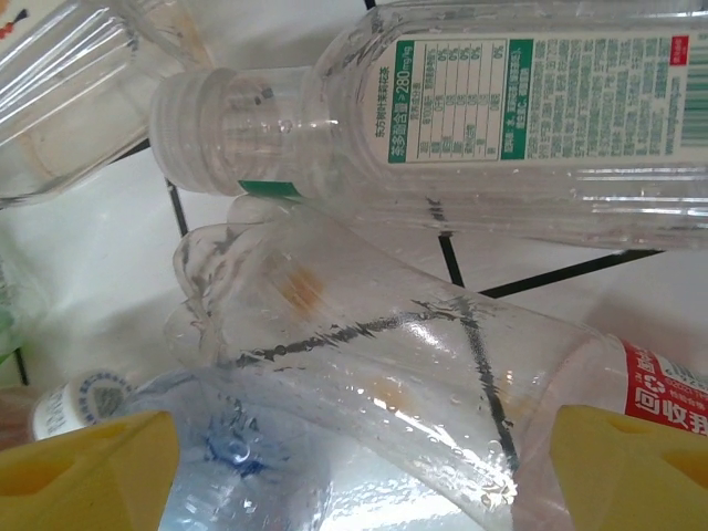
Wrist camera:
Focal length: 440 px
the green-and-white label near x=465, y=111 depth from viewpoint (centimetres): 9.9
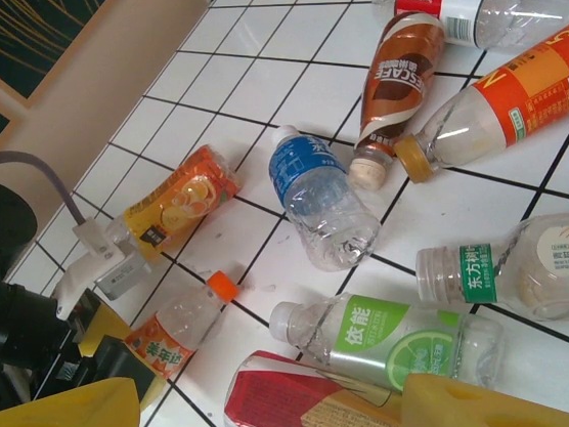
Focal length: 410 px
the red-and-gold bottle near x=333, y=418 depth from viewpoint (centimetres): 24.5
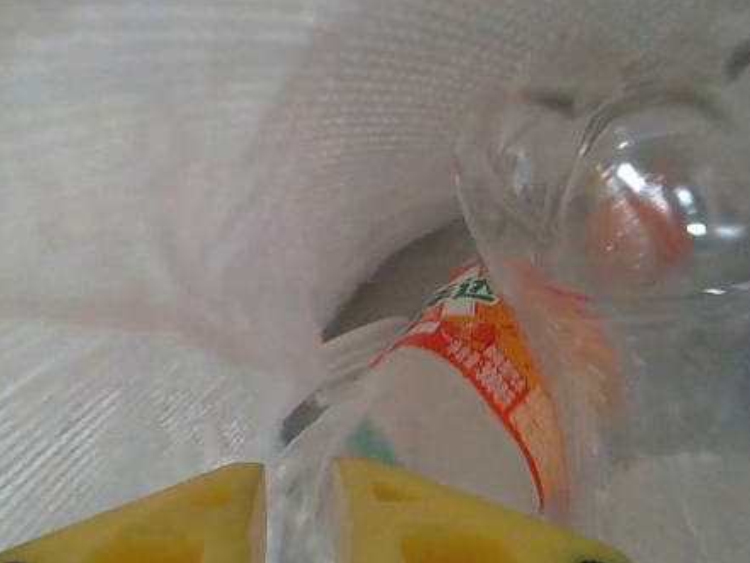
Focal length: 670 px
the bag liner near x=82, y=87 depth from viewpoint (centimetres): 30.7
